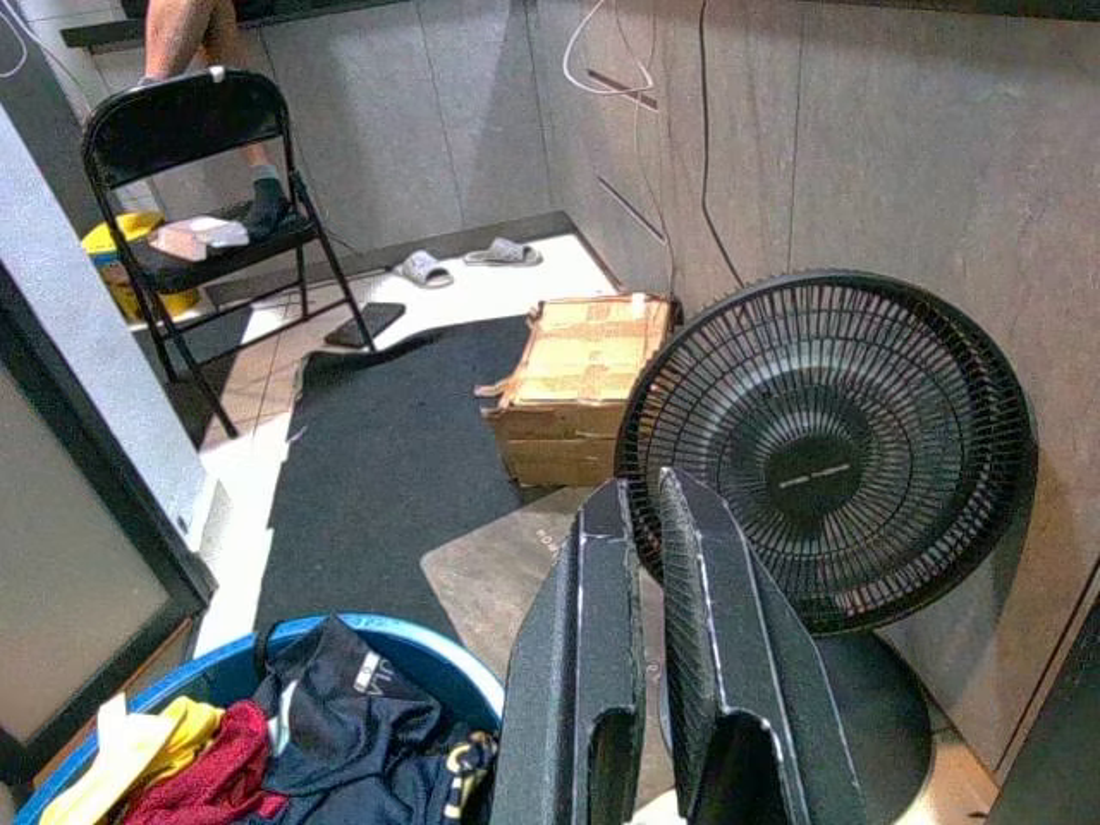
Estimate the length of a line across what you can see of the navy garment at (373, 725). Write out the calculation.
Actual size ~ 12.3 cm
Edge pixels: (270, 719), (464, 732)
Size in the image = sqrt((464 - 270)**2 + (732 - 719)**2) = 194 px
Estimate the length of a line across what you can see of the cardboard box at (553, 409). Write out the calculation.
Actual size ~ 39.9 cm
Edge pixels: (525, 483), (598, 297)
Size in the image = sqrt((598 - 525)**2 + (483 - 297)**2) = 200 px
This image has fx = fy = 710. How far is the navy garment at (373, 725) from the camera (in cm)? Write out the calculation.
Depth = focal length * actual size / size in the image = 710 * 12.3 / 194 = 45.0 cm
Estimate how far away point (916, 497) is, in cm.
60.4
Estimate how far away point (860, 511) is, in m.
0.617
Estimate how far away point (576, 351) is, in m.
1.312
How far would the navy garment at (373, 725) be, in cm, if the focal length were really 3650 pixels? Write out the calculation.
Depth = focal length * actual size / size in the image = 3650 * 12.3 / 194 = 231.4 cm
